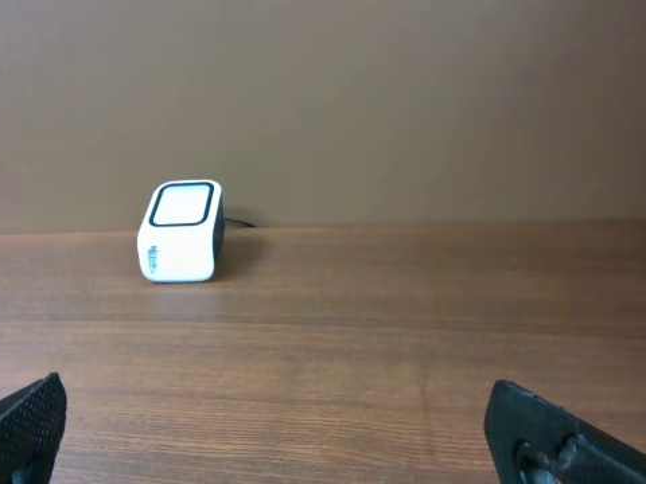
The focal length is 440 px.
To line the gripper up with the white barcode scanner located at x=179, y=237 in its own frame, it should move 0.112 meters left and 0.131 meters down.
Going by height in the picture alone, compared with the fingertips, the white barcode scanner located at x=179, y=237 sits higher.
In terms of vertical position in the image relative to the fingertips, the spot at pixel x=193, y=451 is further down.
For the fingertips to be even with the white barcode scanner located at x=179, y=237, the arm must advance 0.379 meters.
